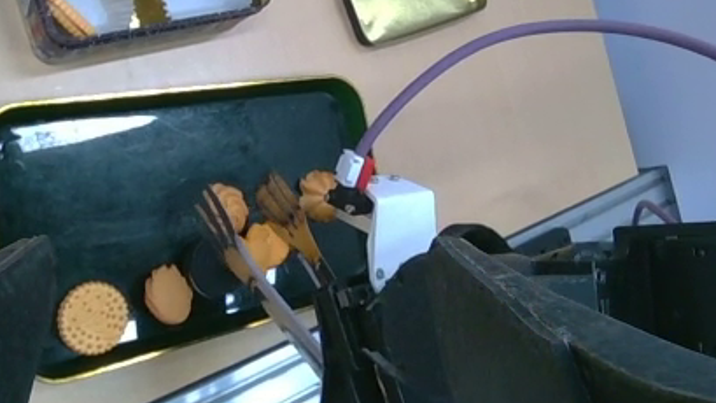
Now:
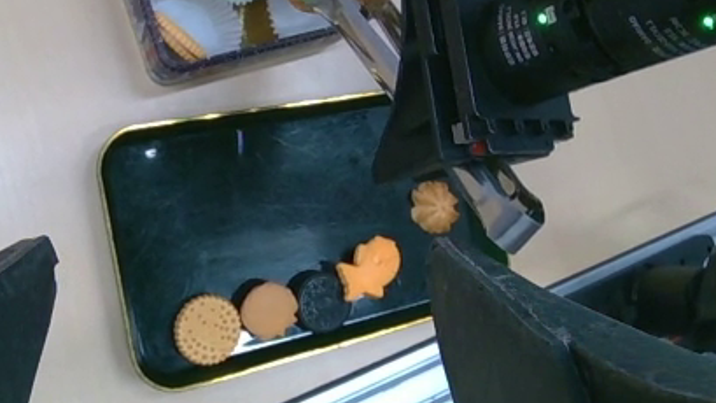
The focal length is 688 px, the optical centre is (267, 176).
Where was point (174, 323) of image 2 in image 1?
[57, 311]
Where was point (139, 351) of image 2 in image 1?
hidden
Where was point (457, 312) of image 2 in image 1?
on the gripper
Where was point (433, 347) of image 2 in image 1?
[319, 334]
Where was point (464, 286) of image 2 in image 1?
on the gripper
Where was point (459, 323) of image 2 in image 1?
on the gripper
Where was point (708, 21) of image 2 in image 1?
moved
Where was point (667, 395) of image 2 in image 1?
on the gripper
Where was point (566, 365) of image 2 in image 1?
on the gripper
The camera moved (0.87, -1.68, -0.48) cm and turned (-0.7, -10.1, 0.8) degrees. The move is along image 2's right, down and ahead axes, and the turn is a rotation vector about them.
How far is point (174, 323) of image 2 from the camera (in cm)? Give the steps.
In image 1: (57, 311)
Lens distortion: small
Corrected for the turn = (57, 311) rotated by (0.7, 10.1, -0.8) degrees = (186, 300)
Parallax in y = 300 - 323 = -23 px
Pixels from centre = 300 - 176 = 124 px
Depth = (focal length · move down - pixels from centre · move ahead) / parallax = (688 · (-1.68) - 124 · (-0.48)) / (-23) = (-1155.84 - (-59.52)) / (-23) = -1096.32 / (-23) = 47.7 cm
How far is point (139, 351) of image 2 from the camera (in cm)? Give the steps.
In image 1: hidden, so can't triangulate
Estimated depth ≈ 46.3 cm
